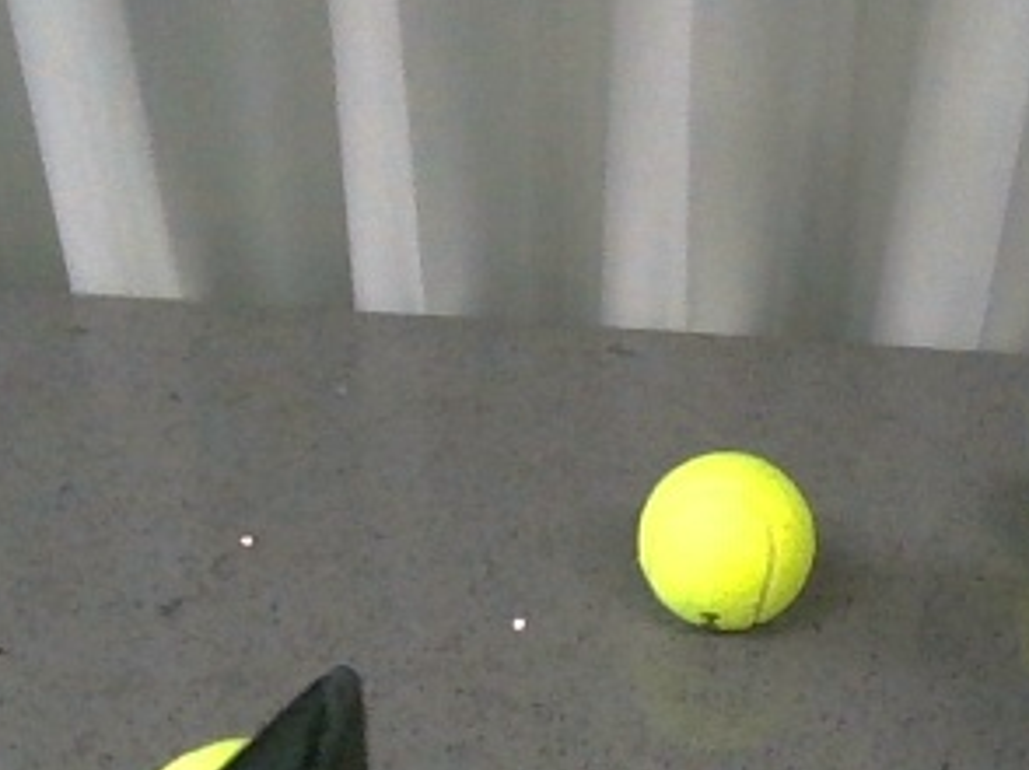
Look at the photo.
Question: I need the width of the ball seen at column 726, row 526. Use cm.
Answer: Approx. 6.5 cm.

